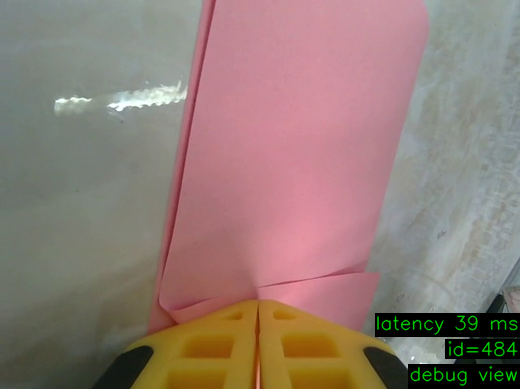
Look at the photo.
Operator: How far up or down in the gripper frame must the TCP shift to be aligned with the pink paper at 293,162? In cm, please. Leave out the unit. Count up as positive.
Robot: 4.2
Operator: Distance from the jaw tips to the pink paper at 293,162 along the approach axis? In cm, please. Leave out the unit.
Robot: 1.5
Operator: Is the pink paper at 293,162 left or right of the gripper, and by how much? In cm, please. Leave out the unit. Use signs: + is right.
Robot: 1.0
